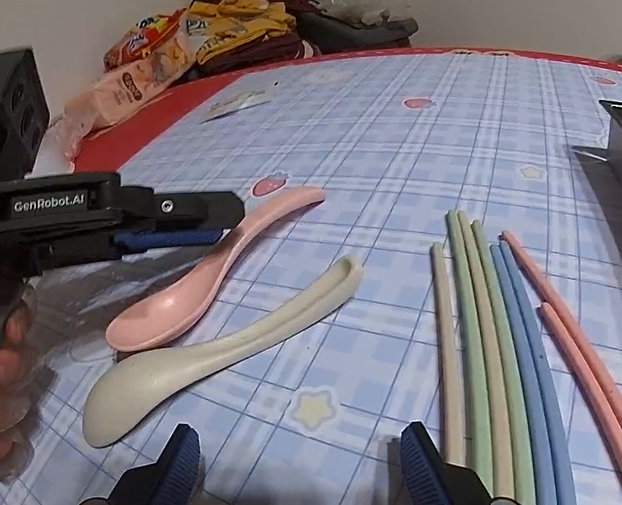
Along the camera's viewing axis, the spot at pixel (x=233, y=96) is 20 inches out.
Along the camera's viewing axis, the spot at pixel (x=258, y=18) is 33 inches out.
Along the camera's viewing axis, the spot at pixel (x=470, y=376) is 5 inches out.
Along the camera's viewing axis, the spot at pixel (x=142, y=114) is 24 inches out.
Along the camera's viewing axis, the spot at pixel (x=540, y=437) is 4 inches out.
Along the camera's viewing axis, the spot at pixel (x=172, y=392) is 6 inches out.
